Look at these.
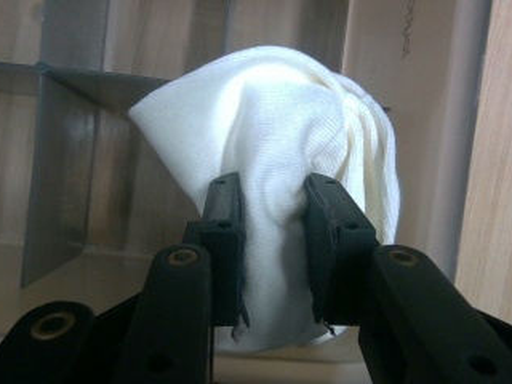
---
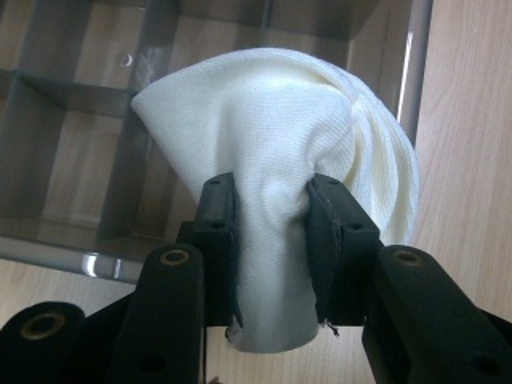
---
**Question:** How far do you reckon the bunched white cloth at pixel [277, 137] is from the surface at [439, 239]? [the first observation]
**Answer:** 0.053 m

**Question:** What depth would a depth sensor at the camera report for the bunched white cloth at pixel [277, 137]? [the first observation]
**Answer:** 0.100 m

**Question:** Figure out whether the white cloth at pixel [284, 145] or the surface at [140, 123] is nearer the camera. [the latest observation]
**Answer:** the white cloth at pixel [284, 145]

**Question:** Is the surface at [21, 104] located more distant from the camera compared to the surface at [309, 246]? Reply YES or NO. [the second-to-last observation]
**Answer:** YES

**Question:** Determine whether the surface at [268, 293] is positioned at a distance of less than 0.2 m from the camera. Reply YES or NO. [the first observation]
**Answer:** YES

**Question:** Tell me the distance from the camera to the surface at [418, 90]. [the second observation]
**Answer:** 0.144 m

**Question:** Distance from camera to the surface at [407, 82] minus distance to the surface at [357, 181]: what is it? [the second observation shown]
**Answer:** 0.031 m

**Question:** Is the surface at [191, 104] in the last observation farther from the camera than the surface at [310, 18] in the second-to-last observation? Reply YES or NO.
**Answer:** NO

